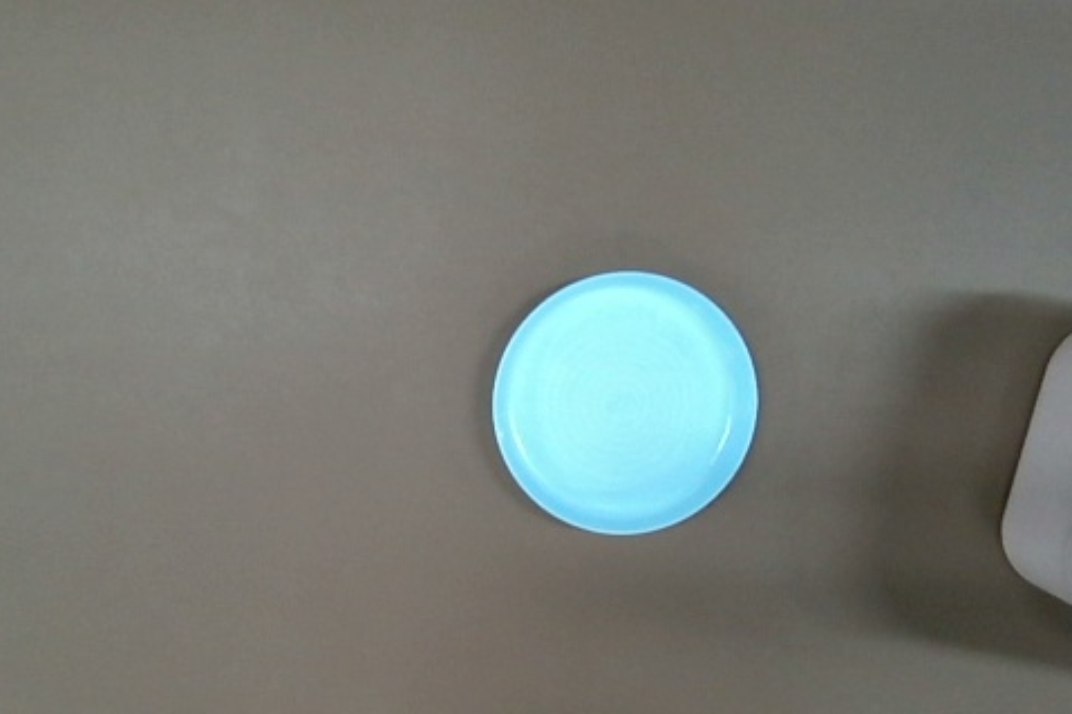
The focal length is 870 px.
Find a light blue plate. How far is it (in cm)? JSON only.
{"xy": [625, 386], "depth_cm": 62.5}
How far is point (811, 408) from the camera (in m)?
0.627
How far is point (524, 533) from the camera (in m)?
0.651
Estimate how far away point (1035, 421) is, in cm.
60.1
